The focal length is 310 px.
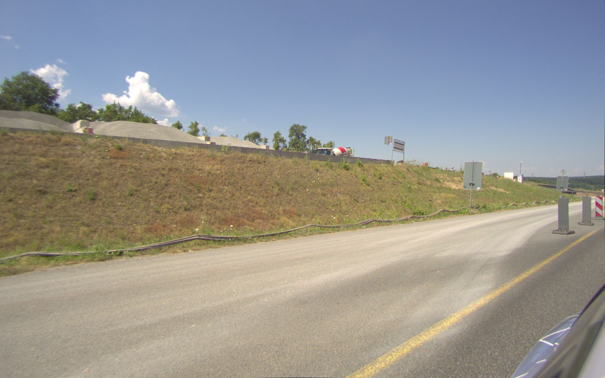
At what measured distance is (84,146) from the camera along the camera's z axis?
12.5 meters

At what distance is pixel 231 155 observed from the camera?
16739 mm

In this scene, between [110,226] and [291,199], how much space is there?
26.3ft

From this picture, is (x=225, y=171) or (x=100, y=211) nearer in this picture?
(x=100, y=211)

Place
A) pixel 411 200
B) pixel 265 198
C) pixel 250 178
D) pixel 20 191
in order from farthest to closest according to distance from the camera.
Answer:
pixel 411 200 > pixel 250 178 > pixel 265 198 > pixel 20 191

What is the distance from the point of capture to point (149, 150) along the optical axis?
13987 millimetres

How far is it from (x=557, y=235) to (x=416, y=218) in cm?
620

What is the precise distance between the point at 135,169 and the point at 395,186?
17.7m

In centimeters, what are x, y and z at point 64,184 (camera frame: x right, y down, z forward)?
(-771, -2, 1033)

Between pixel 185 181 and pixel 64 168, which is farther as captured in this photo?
pixel 185 181

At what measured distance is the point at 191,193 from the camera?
12.6 meters

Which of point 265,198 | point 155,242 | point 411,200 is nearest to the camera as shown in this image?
point 155,242

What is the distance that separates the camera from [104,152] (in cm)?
1264

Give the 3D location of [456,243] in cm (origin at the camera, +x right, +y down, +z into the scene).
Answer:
(429, 151, 850)

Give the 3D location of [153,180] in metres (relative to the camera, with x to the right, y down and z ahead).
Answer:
(-5.74, -0.19, 12.38)

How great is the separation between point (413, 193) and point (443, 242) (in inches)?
623

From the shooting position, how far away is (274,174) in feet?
56.3

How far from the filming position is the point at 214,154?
1608 cm

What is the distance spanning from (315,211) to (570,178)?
47796 millimetres

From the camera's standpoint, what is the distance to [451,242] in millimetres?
8583

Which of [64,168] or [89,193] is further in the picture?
[64,168]

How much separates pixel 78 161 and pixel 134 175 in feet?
6.47

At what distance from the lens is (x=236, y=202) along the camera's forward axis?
13320mm
